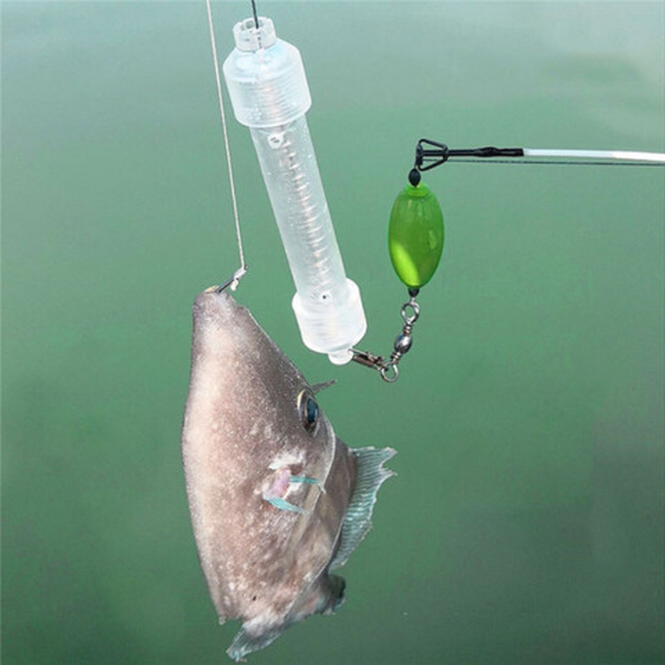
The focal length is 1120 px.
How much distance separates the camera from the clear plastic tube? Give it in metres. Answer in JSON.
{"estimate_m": 0.314}
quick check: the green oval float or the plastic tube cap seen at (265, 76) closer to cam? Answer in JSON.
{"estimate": "plastic tube cap"}
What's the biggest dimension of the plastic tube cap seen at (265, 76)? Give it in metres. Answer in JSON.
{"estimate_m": 0.029}
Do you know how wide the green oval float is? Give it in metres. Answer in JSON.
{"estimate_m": 0.018}
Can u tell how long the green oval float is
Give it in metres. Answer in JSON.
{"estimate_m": 0.033}
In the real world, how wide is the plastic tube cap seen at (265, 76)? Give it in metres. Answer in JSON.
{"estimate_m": 0.020}
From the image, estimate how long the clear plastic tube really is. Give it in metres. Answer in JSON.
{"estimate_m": 0.099}
